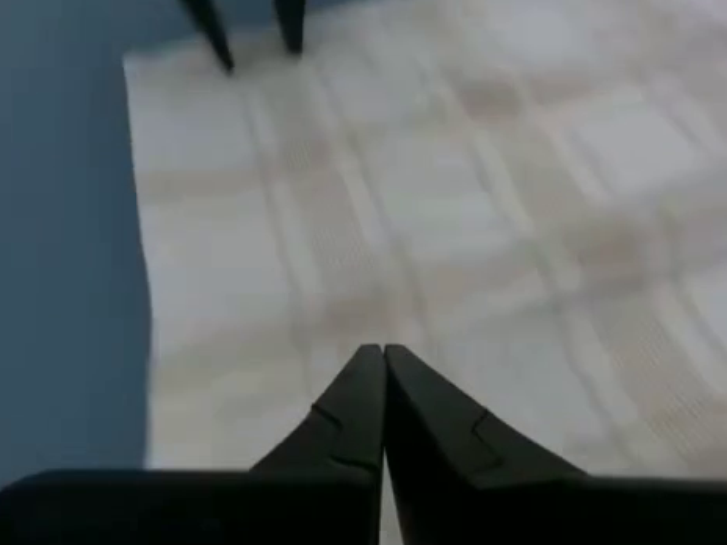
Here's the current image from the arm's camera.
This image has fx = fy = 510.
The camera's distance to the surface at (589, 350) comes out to 15.1 centimeters.
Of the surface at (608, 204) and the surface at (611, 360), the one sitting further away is the surface at (608, 204).
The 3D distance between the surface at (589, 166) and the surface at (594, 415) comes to 8.8 centimeters.
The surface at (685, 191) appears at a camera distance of 17.3 centimeters.
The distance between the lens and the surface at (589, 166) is 18.2 centimeters.
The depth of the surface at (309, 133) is 20.6 centimeters.
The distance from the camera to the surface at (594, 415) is 14.2 centimeters.
